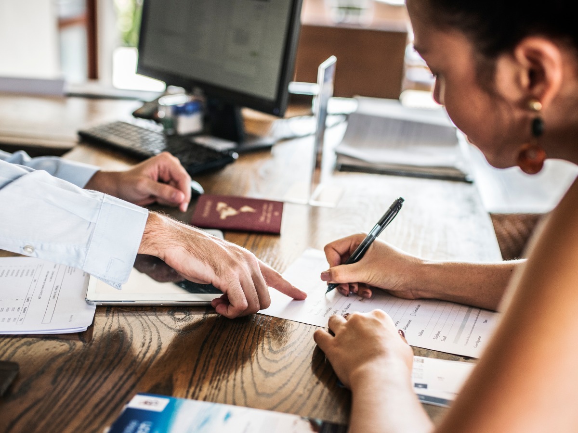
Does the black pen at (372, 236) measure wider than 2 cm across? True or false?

False.

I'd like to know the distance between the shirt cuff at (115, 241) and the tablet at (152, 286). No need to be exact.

Around 7 cm.

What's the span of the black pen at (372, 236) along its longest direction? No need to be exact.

Around 15 cm.

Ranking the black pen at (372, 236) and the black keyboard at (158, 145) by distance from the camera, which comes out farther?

The black keyboard.

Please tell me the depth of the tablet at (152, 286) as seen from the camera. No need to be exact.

Around 101 cm.

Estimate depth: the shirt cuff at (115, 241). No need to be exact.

Around 98 cm.

